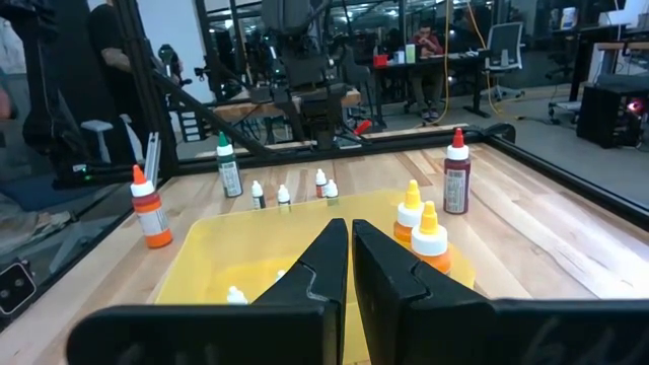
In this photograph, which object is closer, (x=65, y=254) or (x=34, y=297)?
(x=34, y=297)

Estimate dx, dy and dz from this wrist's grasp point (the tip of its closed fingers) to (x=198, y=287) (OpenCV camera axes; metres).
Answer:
(-0.144, 0.094, 0.242)

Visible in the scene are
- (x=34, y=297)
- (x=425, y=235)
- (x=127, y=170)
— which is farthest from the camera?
(x=127, y=170)

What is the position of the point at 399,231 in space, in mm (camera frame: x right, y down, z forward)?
(69, 45, 302)

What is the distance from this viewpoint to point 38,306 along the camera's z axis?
1.224ft

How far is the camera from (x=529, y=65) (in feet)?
14.656

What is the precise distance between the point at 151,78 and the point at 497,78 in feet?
16.457

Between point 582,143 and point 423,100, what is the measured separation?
6.105 feet

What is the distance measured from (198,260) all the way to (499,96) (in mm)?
5226

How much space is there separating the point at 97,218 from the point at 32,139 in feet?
6.411

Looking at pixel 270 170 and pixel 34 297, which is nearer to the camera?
pixel 34 297

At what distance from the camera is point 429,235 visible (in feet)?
0.830

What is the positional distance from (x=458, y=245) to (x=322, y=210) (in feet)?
0.557

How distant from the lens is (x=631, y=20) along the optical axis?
332.0 cm

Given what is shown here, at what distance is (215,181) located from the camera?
70.5cm

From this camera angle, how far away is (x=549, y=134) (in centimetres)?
350.4

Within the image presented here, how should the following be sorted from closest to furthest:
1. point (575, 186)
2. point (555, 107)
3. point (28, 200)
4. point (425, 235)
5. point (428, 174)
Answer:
1. point (425, 235)
2. point (575, 186)
3. point (428, 174)
4. point (28, 200)
5. point (555, 107)

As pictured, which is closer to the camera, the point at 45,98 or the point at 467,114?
the point at 45,98

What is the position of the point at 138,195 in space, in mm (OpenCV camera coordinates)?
(-249, 17, 441)

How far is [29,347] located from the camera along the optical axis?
0.318m

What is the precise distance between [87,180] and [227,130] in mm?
358

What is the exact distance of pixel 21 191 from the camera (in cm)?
164.7

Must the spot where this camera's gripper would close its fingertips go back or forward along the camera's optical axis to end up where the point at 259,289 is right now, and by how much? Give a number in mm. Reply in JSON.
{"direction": "forward", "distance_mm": 254}

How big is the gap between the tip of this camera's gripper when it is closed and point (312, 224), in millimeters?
303

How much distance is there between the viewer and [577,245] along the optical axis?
37.4cm

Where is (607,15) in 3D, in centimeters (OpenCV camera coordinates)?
(307.2, -179.9, 354.2)

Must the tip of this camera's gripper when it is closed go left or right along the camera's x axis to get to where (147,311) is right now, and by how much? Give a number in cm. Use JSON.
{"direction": "left", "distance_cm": 2.9}
